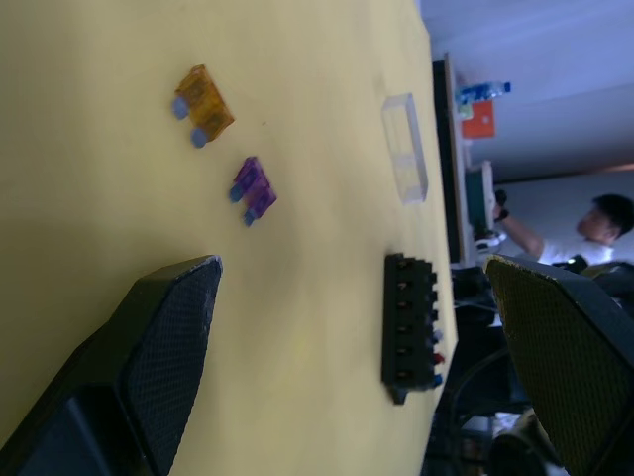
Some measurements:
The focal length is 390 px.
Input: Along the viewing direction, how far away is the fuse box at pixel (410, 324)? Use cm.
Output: 27.0 cm
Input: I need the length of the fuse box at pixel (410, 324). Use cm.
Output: 9.3 cm
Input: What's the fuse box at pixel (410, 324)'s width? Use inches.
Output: 1.4 in
